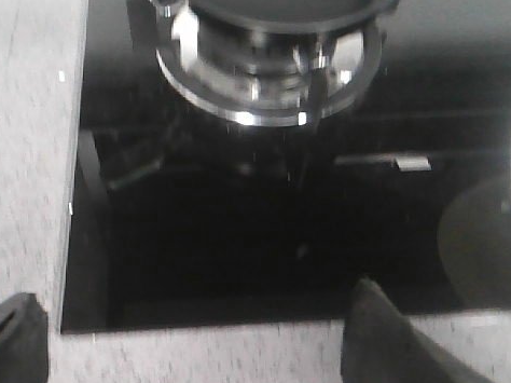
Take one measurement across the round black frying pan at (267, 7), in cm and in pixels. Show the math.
Real span ≈ 12.3 cm
Edge pixels: (192, 7), (388, 7)
Span in pixels = 388 - 192 = 196 px
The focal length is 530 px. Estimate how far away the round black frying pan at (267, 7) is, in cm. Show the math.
Distance from the camera = focal length * real span / span in pixels = 530 * 12.3 / 196 = 33.3 cm
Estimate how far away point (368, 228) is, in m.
0.343
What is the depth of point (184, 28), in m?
0.422
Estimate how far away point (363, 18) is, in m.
0.324
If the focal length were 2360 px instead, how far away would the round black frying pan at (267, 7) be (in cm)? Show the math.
Distance from the camera = focal length * real span / span in pixels = 2360 * 12.3 / 196 = 148.1 cm
